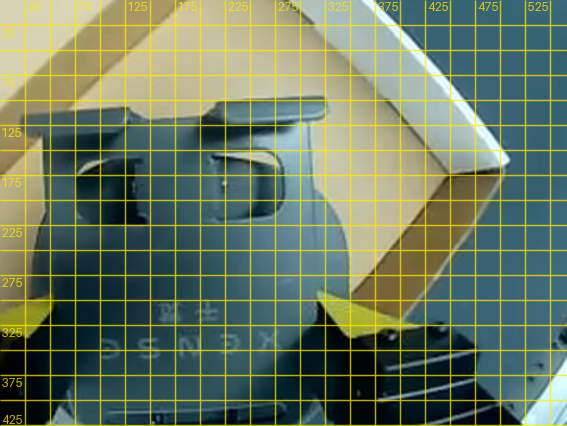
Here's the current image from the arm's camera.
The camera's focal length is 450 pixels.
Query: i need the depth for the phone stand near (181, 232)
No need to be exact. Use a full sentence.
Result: The image puts the phone stand near (181, 232) at a depth of 98 millimetres.
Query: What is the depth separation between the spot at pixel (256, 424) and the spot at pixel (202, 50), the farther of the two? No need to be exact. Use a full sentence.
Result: The distance from the camera to the spot at pixel (202, 50) exceeds that to the spot at pixel (256, 424) by 64 millimetres.
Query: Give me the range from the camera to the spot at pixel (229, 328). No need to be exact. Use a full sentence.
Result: The estimated depth of the spot at pixel (229, 328) from the camera is 102 millimetres.
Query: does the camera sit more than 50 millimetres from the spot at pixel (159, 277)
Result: Yes
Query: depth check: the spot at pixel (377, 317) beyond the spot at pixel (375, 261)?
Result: No
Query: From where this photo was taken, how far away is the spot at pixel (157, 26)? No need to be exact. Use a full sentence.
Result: Along the camera's viewing axis, the spot at pixel (157, 26) is 167 millimetres out.
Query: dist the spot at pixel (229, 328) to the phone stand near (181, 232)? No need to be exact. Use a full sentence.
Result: The straight-line distance between the spot at pixel (229, 328) and the phone stand near (181, 232) is 25 millimetres.
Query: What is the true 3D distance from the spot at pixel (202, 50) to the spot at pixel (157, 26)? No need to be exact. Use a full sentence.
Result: The distance from the spot at pixel (202, 50) to the spot at pixel (157, 26) is 21 millimetres.
